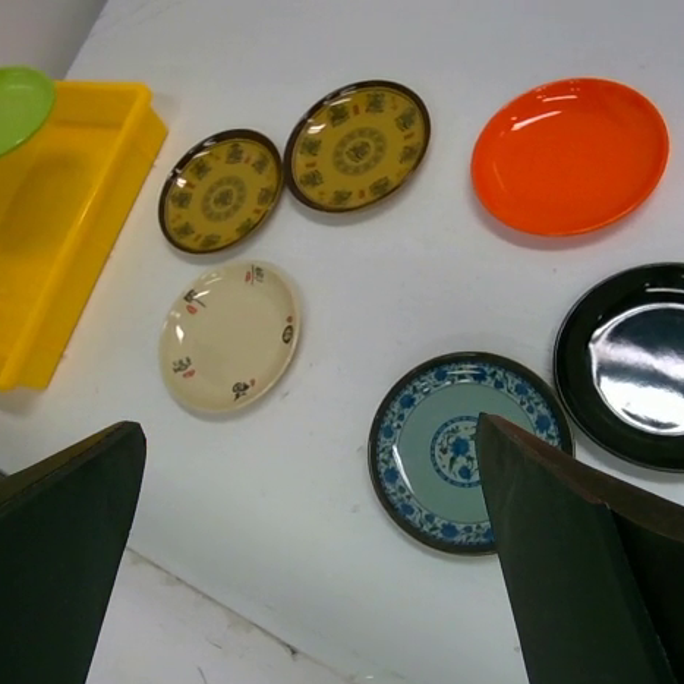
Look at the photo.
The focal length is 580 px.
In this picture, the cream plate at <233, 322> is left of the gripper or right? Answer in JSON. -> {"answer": "left"}
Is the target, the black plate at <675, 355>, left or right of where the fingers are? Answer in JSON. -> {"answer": "right"}
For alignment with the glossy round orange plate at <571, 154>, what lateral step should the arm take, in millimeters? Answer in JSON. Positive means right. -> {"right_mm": 211}
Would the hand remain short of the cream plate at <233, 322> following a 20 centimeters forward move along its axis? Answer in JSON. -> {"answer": true}
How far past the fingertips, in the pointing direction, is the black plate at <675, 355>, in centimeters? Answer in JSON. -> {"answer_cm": 17.8}
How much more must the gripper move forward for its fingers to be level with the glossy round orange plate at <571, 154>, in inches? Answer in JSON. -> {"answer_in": 14.1}
